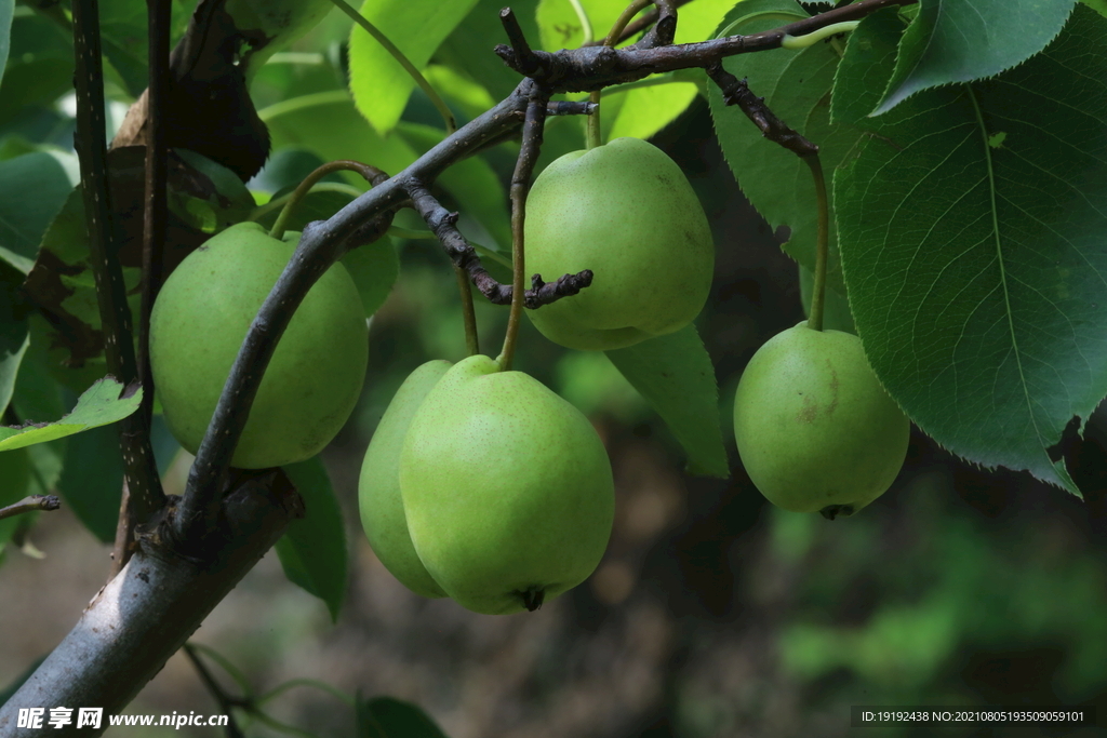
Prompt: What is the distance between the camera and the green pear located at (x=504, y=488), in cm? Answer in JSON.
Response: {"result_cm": 33.9}

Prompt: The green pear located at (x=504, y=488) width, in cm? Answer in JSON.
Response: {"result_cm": 6.7}

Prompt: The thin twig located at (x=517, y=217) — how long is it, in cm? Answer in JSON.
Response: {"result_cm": 7.2}

